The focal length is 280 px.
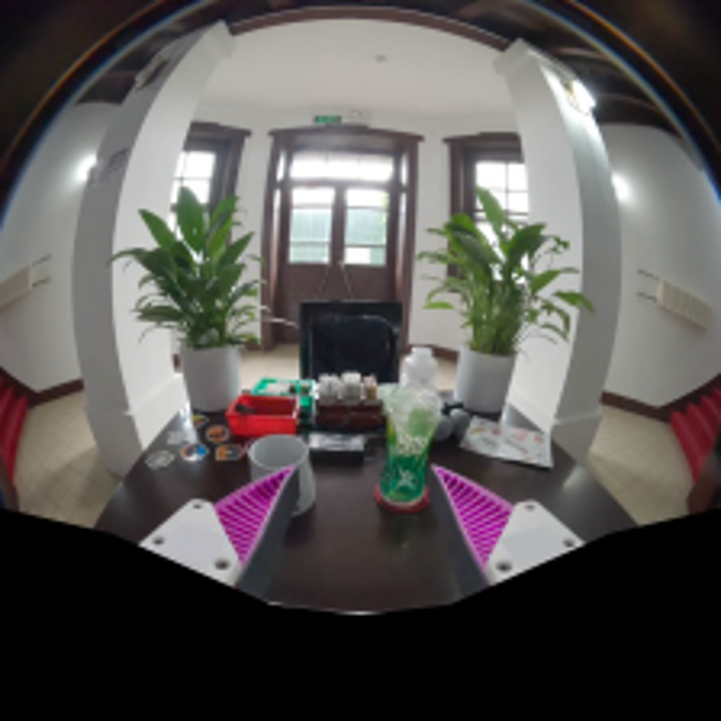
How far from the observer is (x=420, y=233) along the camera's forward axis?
316.4 centimetres

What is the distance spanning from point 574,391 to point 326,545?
1373 mm

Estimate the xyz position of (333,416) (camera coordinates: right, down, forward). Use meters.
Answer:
(-0.060, 0.120, 0.572)

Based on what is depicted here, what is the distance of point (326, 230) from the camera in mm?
3437

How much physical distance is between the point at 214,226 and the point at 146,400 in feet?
3.632

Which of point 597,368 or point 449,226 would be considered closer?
point 449,226

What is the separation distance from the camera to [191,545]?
61mm

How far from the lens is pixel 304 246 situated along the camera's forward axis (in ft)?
11.446

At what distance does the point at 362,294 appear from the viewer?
3.710 meters

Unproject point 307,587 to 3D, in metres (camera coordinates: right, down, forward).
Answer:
(-0.062, 0.260, 0.233)

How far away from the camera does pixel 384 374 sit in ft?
3.597

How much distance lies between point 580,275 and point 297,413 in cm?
128.2

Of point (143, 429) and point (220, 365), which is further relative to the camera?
point (143, 429)

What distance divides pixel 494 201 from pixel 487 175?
313.6 centimetres

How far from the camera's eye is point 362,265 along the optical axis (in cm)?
358.2

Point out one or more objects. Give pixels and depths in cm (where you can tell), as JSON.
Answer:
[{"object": "green label", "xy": [407, 452], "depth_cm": 33.4}, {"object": "red box", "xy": [265, 410]}, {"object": "pale cup", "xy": [265, 455], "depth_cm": 37.5}, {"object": "dark table", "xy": [339, 548], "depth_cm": 29.6}, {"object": "windowed door", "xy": [339, 220], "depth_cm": 337.7}, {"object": "dark chair", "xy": [349, 339], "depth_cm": 108.7}]

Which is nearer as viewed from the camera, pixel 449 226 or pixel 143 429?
pixel 449 226

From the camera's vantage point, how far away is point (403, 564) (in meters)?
0.272
